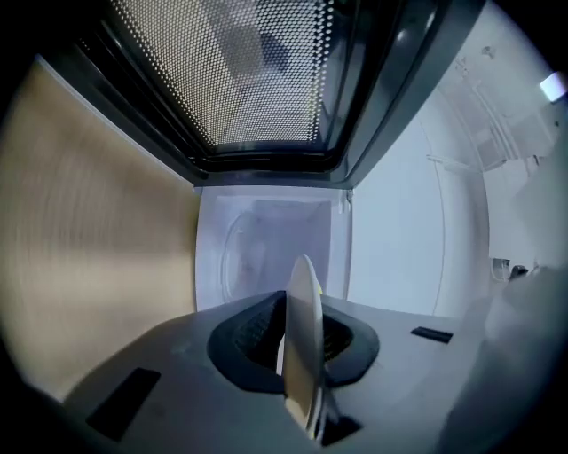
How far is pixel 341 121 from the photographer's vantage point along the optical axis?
8.2 cm

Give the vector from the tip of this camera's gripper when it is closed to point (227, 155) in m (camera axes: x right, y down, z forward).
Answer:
(-0.073, -0.133, 0.023)

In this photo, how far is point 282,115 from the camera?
0.089m

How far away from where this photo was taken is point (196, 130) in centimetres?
10.2

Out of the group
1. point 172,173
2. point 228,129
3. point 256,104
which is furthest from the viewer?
point 172,173

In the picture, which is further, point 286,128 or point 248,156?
point 248,156

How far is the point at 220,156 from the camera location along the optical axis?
0.440 ft

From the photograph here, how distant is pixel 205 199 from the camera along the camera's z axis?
185 mm

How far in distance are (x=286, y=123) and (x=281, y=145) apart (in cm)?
2.4

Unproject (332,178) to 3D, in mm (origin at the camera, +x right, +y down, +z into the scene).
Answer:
(52, -53, 141)

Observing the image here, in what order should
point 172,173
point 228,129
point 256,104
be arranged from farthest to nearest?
point 172,173 > point 228,129 > point 256,104

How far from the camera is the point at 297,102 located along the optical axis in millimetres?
76

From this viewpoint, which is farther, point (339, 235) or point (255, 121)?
point (339, 235)

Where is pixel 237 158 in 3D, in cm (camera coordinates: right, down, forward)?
(-5.3, -7.5, 13.4)

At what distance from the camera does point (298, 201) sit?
0.642ft

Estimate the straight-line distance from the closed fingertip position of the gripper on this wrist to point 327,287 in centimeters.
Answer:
8.0

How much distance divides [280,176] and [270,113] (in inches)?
2.56

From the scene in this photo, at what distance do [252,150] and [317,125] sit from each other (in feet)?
0.223

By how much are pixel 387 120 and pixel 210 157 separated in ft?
0.559

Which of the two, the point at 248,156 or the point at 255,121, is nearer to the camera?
the point at 255,121

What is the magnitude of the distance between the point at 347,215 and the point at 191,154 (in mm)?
206

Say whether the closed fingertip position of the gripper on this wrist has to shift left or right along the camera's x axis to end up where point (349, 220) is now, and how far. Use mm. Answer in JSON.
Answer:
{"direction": "right", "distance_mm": 79}

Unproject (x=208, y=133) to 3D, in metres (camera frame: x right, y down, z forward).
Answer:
(-0.078, -0.094, 0.108)

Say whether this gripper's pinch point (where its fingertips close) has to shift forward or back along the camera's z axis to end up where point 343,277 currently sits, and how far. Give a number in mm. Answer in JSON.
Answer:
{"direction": "forward", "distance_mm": 56}

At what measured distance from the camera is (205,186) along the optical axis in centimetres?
18.4

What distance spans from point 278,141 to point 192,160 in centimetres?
9.9

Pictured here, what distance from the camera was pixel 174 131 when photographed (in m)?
0.090
